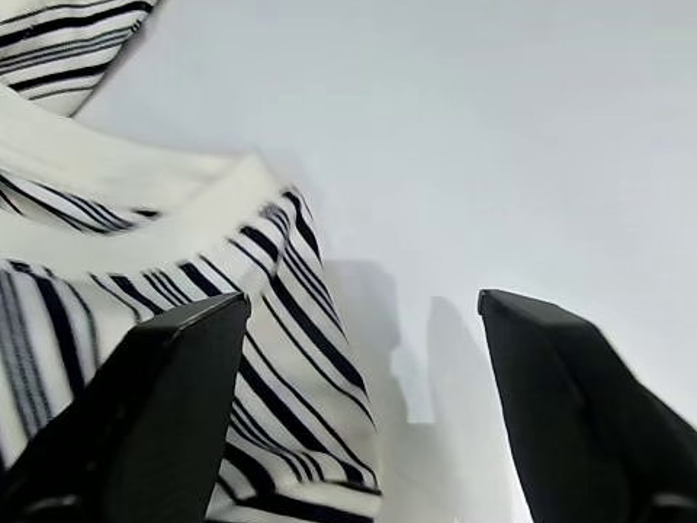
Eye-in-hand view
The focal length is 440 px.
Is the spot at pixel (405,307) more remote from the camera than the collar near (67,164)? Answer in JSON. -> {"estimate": false}
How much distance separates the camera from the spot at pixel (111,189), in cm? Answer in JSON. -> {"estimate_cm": 18.9}
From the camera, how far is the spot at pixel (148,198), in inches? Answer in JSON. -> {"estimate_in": 7.3}
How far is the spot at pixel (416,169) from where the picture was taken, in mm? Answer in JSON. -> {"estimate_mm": 171}
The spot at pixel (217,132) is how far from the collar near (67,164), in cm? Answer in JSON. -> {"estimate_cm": 6.3}
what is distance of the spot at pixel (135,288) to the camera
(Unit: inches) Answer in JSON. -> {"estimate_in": 6.5}
